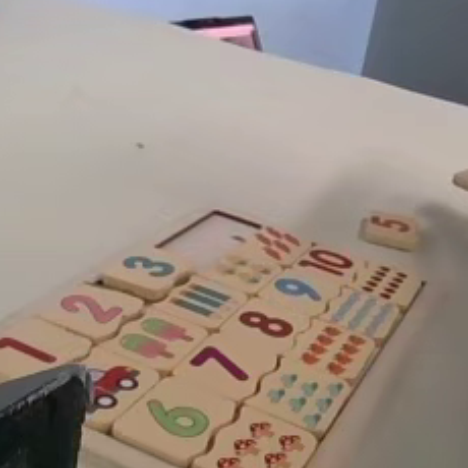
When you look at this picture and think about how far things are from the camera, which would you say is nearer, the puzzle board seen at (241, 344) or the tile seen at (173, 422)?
The tile is closest.
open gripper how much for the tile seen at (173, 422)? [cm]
It's about 2.7cm across.
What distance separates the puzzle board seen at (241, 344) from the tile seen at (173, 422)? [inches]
The distance is about 2.1in.
